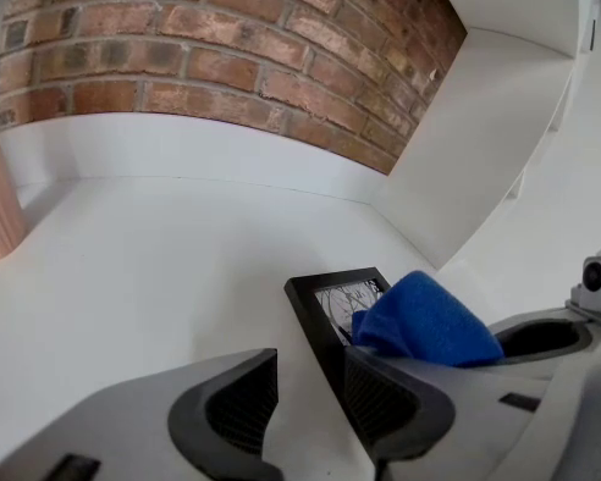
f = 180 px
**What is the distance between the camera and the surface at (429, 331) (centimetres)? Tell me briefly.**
The surface at (429, 331) has a depth from the camera of 6.7 centimetres.

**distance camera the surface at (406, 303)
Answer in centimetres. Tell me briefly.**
The surface at (406, 303) is at a depth of 8.0 centimetres.

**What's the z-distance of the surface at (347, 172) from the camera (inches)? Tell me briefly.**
Seen from the camera, the surface at (347, 172) lies at a depth of 13.8 inches.

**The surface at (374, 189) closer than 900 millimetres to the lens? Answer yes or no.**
Yes

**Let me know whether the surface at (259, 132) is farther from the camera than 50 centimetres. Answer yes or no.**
No

